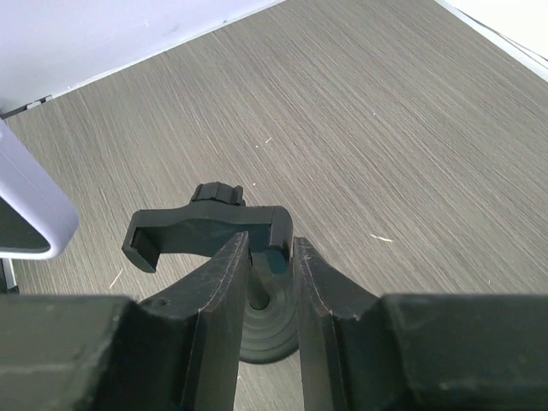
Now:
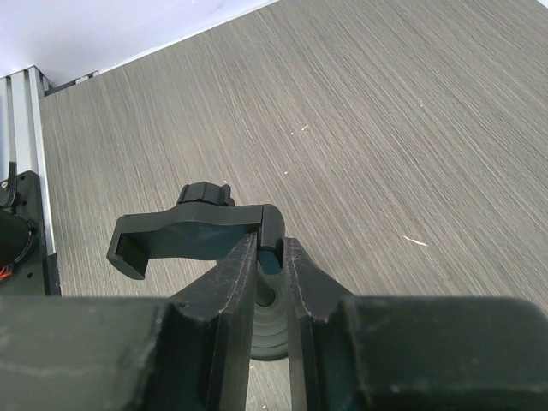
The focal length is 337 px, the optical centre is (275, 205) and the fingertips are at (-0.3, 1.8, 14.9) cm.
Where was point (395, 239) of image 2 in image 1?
[363, 238]
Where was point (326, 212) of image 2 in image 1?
[297, 219]
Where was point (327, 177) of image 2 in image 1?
[294, 186]
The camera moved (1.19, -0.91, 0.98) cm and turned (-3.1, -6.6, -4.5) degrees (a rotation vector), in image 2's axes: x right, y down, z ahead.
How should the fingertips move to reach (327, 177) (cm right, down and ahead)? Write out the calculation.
Same point in image 1: (294, 186)
Lens distortion: small
With the camera's turn undone = (294, 186) rotated by (3.1, 6.6, 4.5) degrees = (336, 170)
Shift in x = 336 - 327 = 9 px, too small to triangulate
Depth by eye ≈ 38.3 cm
Right of the camera = (x - centre x) · depth / focal length = (327 - 275) · 38.3 / 337 = 5.9 cm
Down from the camera = (y - centre y) · depth / focal length = (177 - 205) · 38.3 / 337 = -3.2 cm
From the fingertips = (right, down, depth) - fingertips = (5.9, -3.2, 38.3) - (-0.3, 1.8, 14.9) = (6.2, -5.0, 23.4) cm
Is that point where the fingertips would close? no
